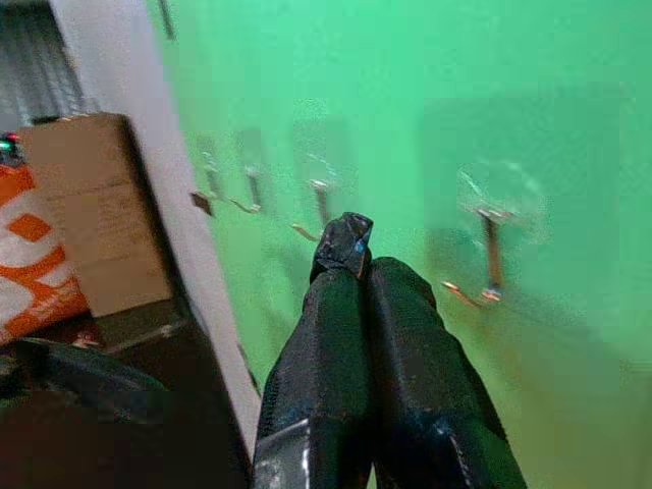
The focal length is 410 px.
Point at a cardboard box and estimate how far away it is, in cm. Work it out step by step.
Location: (109, 243)
Endpoints: (71, 119), (121, 309)
Apparent size = √((121 − 71)² + (309 − 119)²) = 196 px
Real size ≈ 39.4 cm
Distance from the camera = focal length × real size / apparent size = 410 × 39.4 / 196 = 82.4 cm
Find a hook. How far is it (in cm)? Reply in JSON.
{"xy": [492, 294], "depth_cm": 11.7}
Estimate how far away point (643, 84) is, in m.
0.071
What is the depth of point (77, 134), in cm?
78.7
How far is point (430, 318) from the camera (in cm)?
7.5
